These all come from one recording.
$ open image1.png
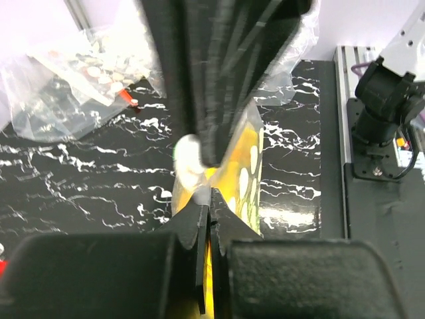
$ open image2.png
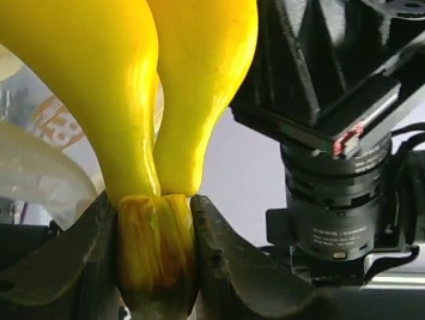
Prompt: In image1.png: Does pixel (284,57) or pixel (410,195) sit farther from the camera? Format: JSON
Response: {"result": "pixel (284,57)"}

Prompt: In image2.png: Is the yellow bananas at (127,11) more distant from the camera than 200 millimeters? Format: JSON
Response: {"result": false}

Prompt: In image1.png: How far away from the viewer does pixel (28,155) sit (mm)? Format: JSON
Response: {"result_mm": 539}

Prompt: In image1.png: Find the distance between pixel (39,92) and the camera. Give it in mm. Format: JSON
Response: {"result_mm": 576}

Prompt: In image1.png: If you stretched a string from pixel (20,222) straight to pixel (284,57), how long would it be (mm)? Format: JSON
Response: {"result_mm": 585}

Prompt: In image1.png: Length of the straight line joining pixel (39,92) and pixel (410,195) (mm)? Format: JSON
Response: {"result_mm": 750}

